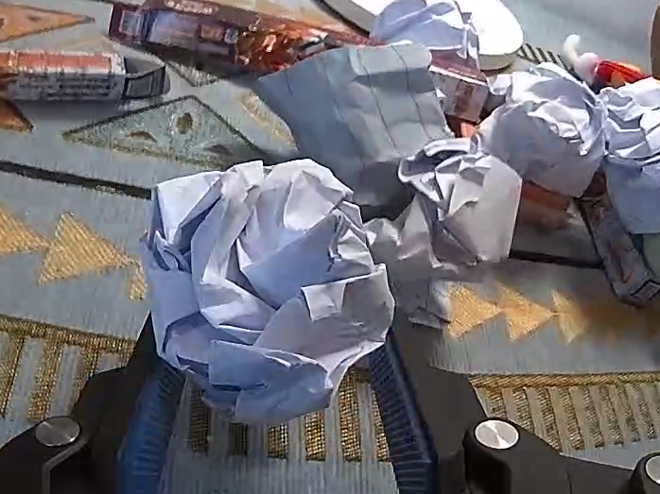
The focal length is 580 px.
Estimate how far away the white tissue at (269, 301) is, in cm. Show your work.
Real size: about 4.7 cm
Endpoints: (239, 165), (296, 417)
Size in the image = sqrt((296 - 239)^2 + (417 - 165)^2) = 258 px
Depth = focal length * real size / size in the image = 580 * 4.7 / 258 = 10.6 cm
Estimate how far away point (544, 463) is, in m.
0.066
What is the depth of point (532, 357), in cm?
18.8
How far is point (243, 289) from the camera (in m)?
0.100
